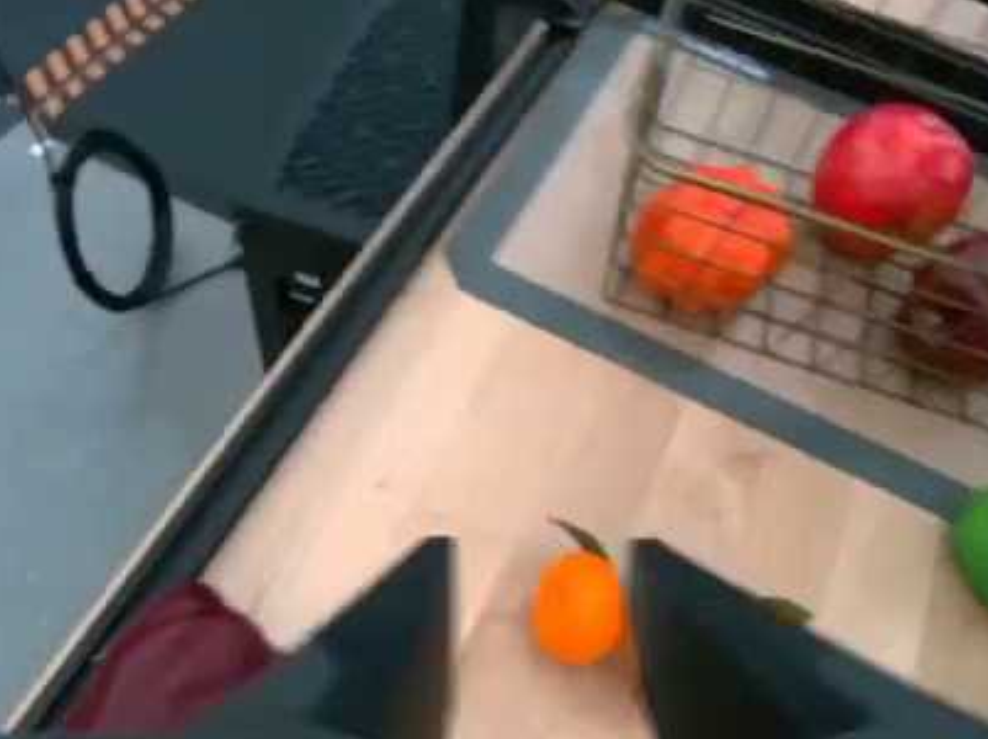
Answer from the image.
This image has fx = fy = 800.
How wide is the red apple at (x=895, y=168) from the gripper's point of view?
0.080 meters

i need the depth for the red apple at (x=895, y=168)
0.422 meters

